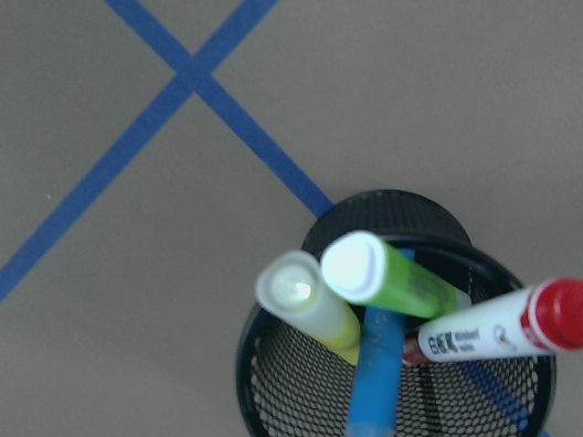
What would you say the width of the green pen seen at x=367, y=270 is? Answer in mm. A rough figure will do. 14 mm
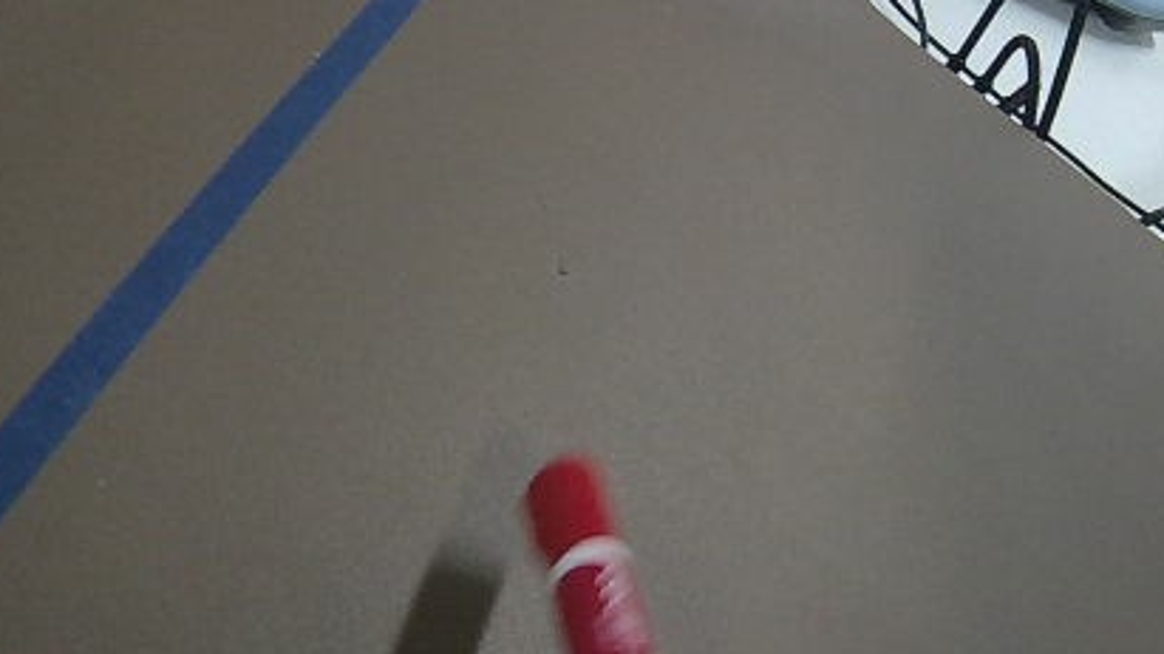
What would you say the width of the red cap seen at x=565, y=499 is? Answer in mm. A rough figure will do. 15 mm
